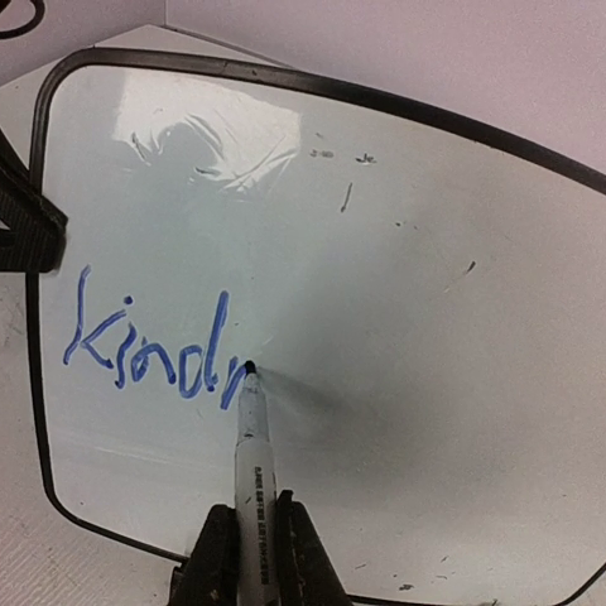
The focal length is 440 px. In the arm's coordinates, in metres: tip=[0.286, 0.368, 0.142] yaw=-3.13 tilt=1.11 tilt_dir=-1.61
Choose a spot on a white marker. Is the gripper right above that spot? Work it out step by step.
White marker: at (254, 461)
Going straight down, the gripper lands at: (263, 524)
Gap right in the image ≈ -0.003 m
Gap up in the image ≈ 0.014 m
Image right, in the arm's axes = (cos(yaw), sin(yaw)) = (cos(-3.13), sin(-3.13)) = (-1.000, -0.012)
Image up, in the arm's axes = (-sin(yaw), cos(yaw)) = (0.012, -1.000)
Move = gap right × image right + gap up × image up = -0.003 × (-1.000, -0.012) + 0.014 × (0.012, -1.000) = (0.003, -0.014) m
Target = tip + move = (0.286, 0.368) + (0.003, -0.014) = (0.289, 0.354) m
Distance to move = √(0.003² + (-0.014)²) = 0.014 m
Lined up (within 0.02 m)? 0.014 < 0.02, so yes
